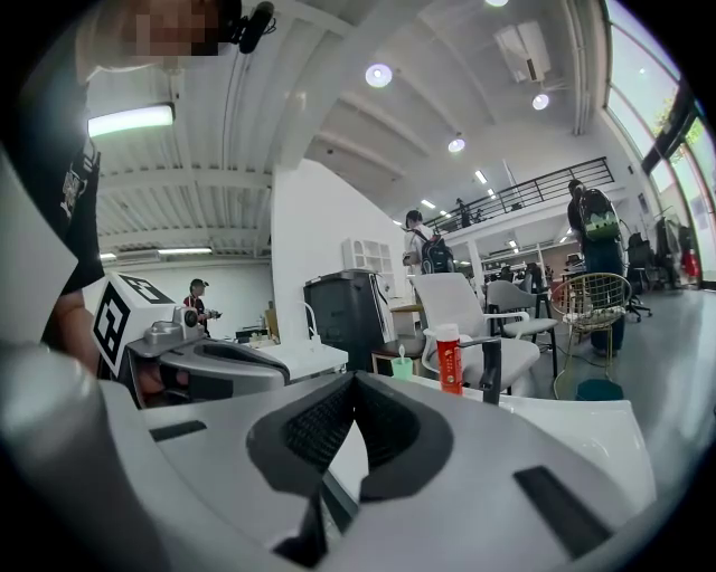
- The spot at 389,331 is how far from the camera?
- 1.53 m.
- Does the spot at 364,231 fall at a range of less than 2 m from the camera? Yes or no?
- No.
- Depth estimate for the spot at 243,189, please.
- 2.00 m.
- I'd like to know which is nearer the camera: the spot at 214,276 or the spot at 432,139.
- The spot at 214,276.
